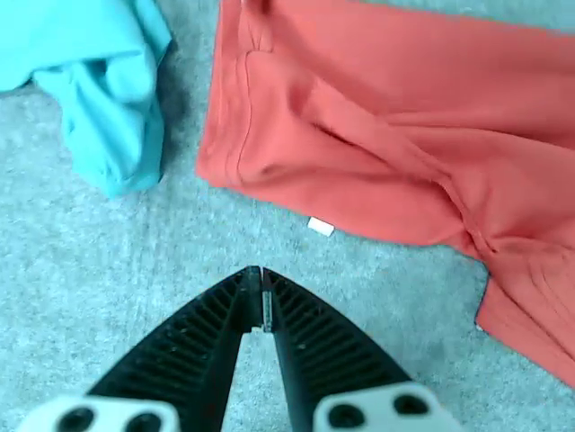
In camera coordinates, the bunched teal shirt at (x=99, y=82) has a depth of 7.2 in.
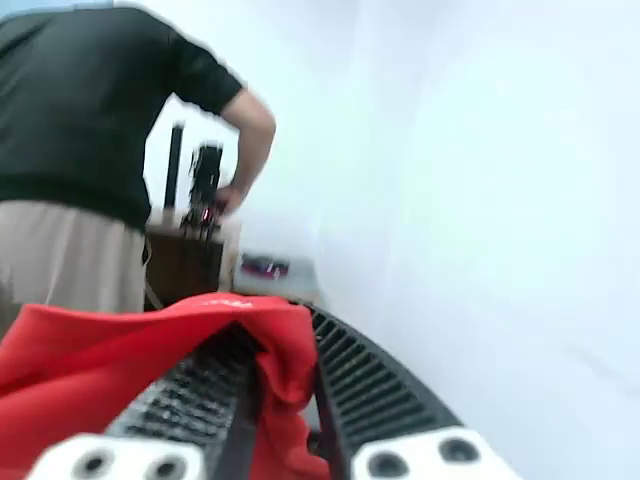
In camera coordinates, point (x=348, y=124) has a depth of 57.3 in.
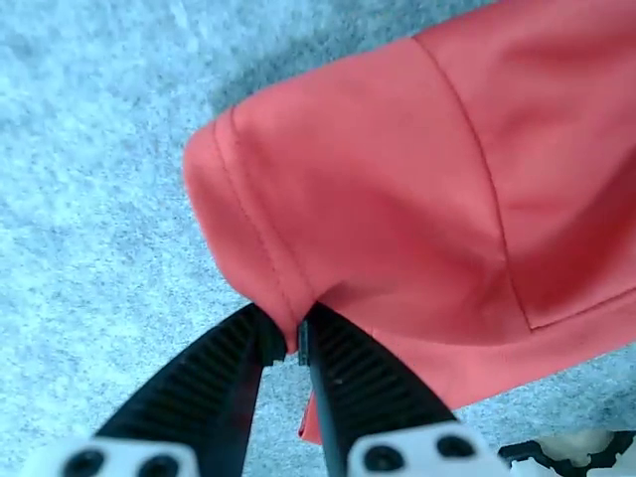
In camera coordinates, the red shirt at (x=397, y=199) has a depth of 5.0 in.
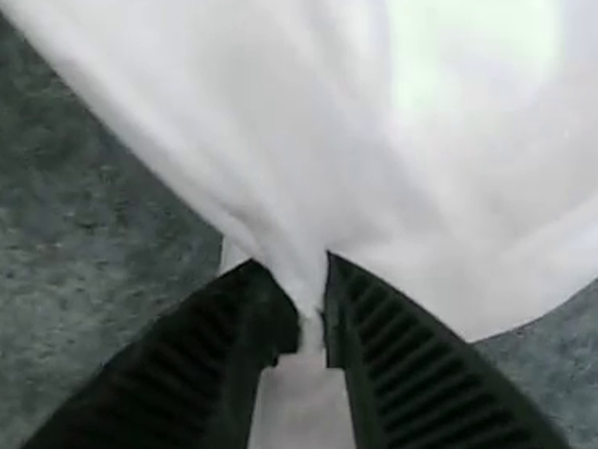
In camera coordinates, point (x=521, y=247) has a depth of 6.7 in.
